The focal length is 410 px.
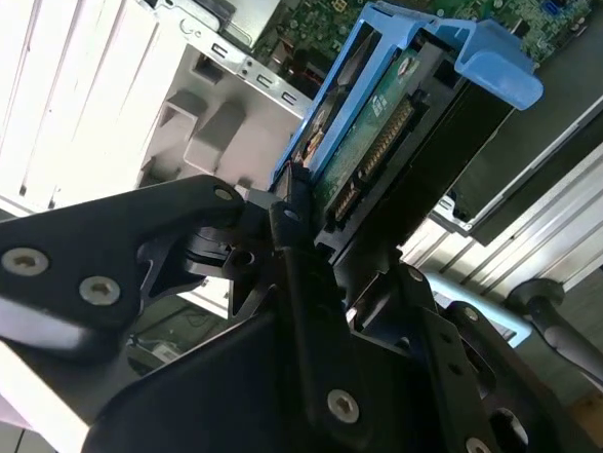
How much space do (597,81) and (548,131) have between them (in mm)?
50

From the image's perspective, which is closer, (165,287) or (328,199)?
(165,287)

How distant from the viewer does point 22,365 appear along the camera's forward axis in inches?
2.40

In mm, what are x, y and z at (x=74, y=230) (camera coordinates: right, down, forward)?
(-43, 1, 77)

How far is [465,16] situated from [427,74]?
373 mm

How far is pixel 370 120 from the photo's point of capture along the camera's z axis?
0.129 m

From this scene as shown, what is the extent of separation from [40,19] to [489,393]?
1.809ft

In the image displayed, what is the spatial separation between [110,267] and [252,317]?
0.094ft

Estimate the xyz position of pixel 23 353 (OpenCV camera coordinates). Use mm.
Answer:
(-43, 20, 62)

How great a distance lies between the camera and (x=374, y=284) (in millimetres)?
129

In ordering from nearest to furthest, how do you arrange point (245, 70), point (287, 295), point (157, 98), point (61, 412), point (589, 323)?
point (61, 412)
point (287, 295)
point (245, 70)
point (157, 98)
point (589, 323)

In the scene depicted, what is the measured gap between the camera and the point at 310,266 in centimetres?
9.3

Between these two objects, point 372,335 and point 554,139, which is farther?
point 554,139

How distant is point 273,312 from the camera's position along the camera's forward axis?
8.5 cm

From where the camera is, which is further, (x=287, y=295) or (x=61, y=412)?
(x=287, y=295)

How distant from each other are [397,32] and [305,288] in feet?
0.303

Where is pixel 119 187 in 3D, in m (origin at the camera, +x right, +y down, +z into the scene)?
(-0.246, -0.053, 0.551)

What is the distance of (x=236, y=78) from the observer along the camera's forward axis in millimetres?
463

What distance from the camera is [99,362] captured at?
65 millimetres

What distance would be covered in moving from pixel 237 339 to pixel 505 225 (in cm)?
33.2

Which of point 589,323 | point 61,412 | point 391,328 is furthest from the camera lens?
point 589,323

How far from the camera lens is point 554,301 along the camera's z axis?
595mm

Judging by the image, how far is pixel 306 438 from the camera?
0.060 metres
